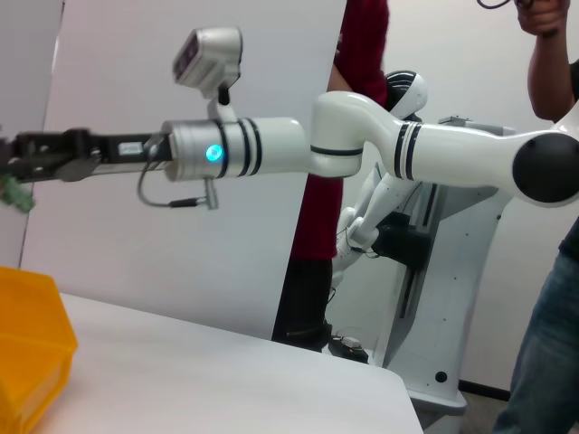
| camera-nearest of the spot at 273,190 and the spot at 488,31 | the spot at 273,190 |
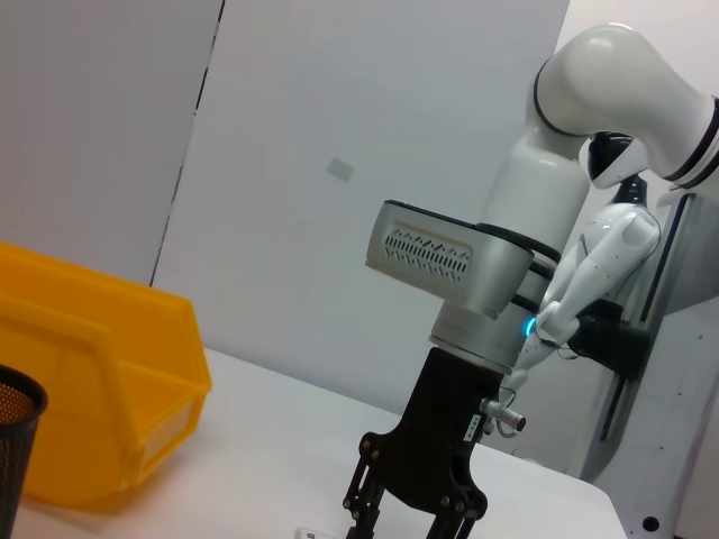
| camera-nearest of the spot at 558,206 and the spot at 118,110 | the spot at 558,206 |
